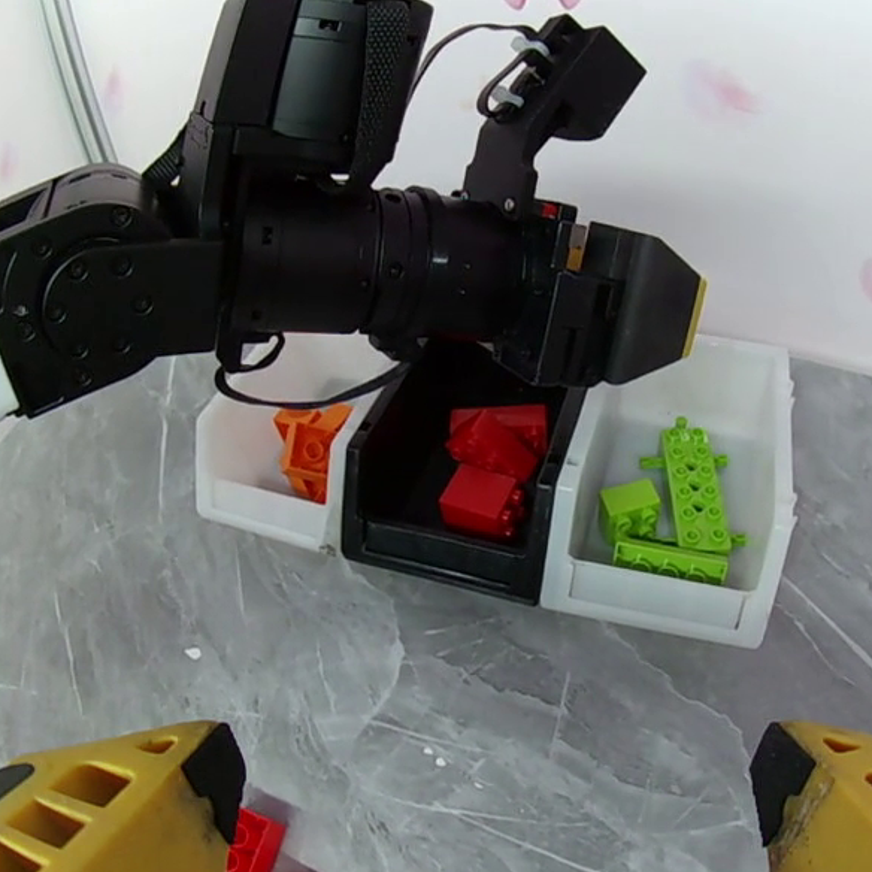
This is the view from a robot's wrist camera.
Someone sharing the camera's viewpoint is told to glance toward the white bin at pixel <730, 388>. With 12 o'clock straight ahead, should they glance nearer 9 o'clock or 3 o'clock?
3 o'clock

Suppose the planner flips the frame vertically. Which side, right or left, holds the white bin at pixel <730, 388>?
right

